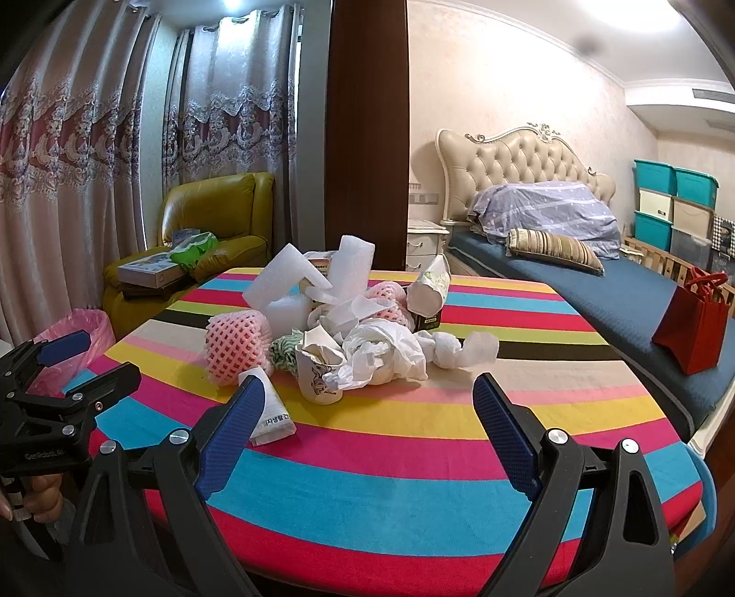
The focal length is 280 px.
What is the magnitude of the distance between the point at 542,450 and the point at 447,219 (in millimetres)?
2143

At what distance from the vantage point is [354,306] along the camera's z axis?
31.1cm

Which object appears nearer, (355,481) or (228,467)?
(228,467)

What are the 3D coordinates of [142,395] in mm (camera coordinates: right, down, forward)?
(-272, 111, 243)

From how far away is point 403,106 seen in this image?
0.750m

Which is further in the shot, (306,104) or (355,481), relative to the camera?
(306,104)

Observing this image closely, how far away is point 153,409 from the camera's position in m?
0.228

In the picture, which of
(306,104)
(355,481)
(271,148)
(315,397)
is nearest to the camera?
(355,481)

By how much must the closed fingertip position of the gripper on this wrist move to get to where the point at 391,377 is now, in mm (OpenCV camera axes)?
(20, 41, 156)

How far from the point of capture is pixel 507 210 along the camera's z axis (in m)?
1.563

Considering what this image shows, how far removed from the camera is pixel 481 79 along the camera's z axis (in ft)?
5.464

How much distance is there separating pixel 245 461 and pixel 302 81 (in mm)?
1906

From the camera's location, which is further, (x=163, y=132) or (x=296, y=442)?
(x=163, y=132)

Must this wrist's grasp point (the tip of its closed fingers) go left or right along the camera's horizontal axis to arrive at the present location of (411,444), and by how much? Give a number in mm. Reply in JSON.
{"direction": "right", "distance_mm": 34}

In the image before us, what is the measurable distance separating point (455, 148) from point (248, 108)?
152.5cm

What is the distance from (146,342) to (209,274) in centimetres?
83.7

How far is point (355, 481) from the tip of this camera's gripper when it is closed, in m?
0.117

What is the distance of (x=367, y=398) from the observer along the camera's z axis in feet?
0.902

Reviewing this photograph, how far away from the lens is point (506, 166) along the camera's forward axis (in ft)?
6.075

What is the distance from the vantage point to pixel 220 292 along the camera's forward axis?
1.759ft

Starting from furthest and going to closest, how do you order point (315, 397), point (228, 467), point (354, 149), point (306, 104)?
point (306, 104) > point (354, 149) > point (315, 397) > point (228, 467)

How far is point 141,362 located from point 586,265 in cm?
166.0

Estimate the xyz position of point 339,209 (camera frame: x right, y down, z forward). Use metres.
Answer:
(-0.100, -0.300, 0.872)

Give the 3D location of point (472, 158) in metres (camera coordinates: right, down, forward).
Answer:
(0.763, -1.079, 1.831)

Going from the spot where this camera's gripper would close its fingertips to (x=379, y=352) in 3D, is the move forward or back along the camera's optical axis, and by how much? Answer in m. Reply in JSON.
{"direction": "forward", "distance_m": 0.118}

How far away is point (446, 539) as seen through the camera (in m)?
0.137

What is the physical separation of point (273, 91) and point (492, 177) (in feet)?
5.663
